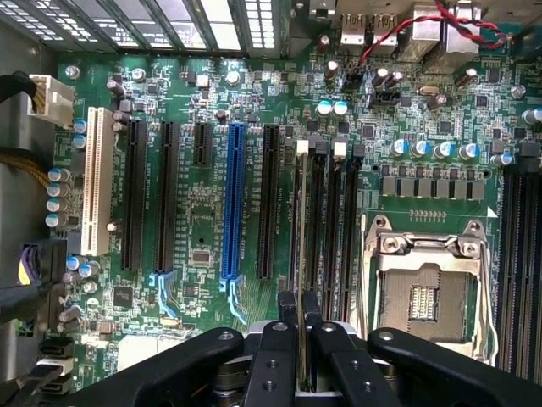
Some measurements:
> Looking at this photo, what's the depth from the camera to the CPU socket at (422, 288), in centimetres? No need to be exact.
20
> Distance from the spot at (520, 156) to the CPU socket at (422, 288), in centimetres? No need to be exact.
10
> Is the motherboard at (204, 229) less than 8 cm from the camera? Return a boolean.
False
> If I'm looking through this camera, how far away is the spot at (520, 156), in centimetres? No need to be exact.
19
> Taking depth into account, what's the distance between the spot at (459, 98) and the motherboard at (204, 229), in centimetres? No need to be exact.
17
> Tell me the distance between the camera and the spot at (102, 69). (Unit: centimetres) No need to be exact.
20
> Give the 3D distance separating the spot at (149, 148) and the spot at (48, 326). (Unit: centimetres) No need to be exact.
12
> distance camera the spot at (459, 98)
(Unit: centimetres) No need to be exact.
20
